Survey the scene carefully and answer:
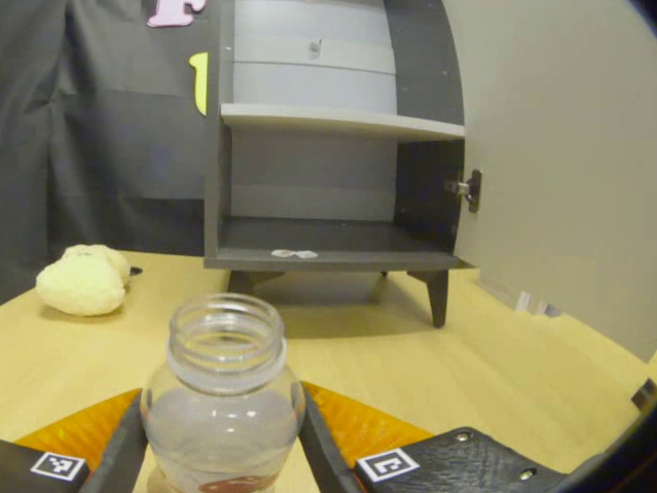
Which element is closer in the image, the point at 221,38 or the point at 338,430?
the point at 338,430

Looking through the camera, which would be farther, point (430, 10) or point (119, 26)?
point (119, 26)

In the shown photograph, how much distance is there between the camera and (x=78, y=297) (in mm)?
386

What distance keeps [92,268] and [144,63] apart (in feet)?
3.052

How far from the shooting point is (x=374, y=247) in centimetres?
50.6

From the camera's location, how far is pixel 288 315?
0.535 metres

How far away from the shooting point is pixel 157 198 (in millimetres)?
929

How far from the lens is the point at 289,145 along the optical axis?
628mm

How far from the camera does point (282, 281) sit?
0.668m

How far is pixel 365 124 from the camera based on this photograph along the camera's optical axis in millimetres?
408

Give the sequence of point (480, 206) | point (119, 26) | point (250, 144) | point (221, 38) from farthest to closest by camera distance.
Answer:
point (119, 26), point (250, 144), point (480, 206), point (221, 38)

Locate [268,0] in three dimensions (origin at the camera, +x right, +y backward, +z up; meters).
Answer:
(-0.075, -0.552, 0.632)

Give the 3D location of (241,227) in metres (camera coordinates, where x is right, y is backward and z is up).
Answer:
(-0.150, -0.550, 0.036)

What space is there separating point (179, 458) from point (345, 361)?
350 mm

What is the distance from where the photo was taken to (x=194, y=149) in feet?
3.073

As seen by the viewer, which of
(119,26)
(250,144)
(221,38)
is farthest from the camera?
(119,26)

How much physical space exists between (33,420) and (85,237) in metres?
0.902

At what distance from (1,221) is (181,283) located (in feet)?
2.119

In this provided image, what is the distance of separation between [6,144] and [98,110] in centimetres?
34.6

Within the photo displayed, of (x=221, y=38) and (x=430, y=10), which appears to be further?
(x=430, y=10)

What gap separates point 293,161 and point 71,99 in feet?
2.846

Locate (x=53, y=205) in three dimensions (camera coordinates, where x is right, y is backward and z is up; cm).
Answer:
(-90.3, -80.7, 14.7)

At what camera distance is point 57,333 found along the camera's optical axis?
0.349 meters
